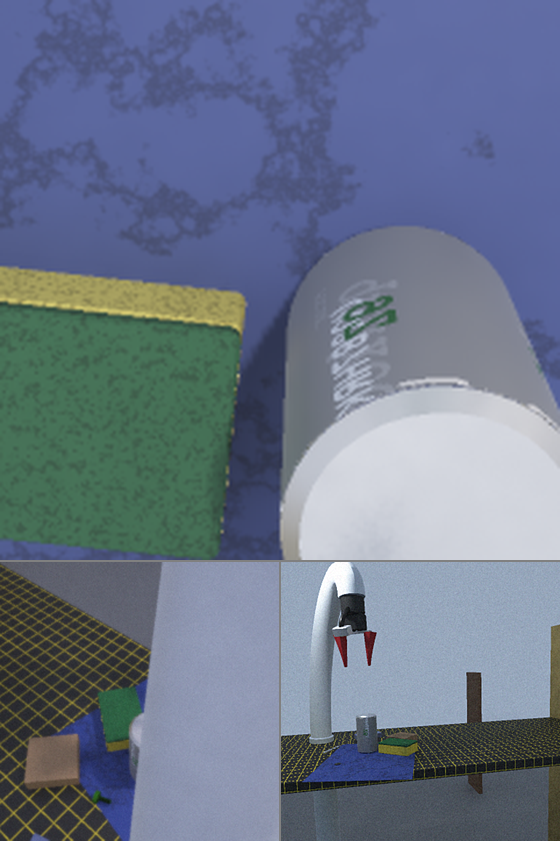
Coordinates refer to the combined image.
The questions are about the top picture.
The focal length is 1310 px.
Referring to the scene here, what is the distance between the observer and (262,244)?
0.376 metres

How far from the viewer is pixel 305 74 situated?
0.361m

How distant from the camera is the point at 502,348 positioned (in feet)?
0.959

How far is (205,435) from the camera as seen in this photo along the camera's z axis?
358 millimetres

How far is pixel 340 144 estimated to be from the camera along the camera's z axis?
1.202 feet

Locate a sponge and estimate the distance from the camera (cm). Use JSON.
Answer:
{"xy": [34, 404], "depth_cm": 35.6}

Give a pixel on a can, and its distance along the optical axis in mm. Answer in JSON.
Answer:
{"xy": [424, 454], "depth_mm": 262}

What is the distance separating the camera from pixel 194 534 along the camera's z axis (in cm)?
36.8
